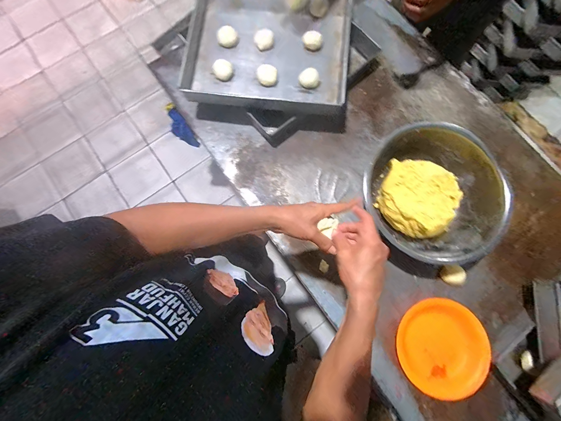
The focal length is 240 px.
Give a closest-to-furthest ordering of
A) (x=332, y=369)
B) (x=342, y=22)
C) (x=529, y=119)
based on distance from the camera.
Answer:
(x=332, y=369) < (x=342, y=22) < (x=529, y=119)

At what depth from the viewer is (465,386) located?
58.6cm

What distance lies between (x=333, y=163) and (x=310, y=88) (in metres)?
0.230

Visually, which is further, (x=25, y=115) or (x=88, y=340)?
(x=25, y=115)

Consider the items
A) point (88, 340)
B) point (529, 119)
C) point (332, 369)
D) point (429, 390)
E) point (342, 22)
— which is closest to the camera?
point (88, 340)

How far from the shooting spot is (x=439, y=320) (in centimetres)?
63.9

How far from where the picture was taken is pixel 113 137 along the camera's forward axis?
1.547 meters

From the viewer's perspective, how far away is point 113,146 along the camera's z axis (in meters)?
1.526

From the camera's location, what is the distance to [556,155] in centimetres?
150.1

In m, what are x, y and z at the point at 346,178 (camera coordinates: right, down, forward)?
(0.200, -0.097, 0.723)

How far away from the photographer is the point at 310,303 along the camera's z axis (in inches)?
50.50

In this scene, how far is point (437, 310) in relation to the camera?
645 mm

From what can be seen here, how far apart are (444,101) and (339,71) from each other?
36.4 cm

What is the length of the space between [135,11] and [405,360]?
258.8 cm

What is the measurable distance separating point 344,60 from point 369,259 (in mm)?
590

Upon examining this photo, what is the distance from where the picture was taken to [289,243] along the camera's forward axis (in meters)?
0.674

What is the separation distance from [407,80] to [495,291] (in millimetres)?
679

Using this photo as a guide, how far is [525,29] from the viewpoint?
124.5 cm

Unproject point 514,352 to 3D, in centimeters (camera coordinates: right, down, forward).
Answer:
(63.5, 38.6, 64.5)

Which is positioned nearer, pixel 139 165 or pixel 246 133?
pixel 246 133

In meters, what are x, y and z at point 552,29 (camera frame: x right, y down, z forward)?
(1.376, -0.911, 1.203)

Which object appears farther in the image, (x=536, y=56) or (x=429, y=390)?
(x=536, y=56)

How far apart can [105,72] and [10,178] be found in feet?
3.008
